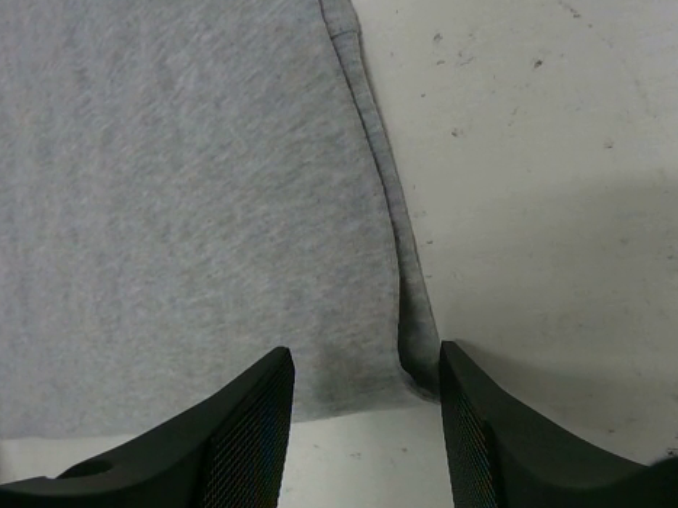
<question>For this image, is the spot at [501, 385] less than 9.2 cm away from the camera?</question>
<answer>no</answer>
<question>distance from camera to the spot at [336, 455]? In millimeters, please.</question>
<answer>182</answer>
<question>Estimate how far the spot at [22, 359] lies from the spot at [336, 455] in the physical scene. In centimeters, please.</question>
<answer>25.4</answer>
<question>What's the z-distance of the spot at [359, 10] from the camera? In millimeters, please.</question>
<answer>151</answer>
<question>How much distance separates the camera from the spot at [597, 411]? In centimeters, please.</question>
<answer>12.2</answer>
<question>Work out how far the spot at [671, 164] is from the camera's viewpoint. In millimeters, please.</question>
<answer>106</answer>
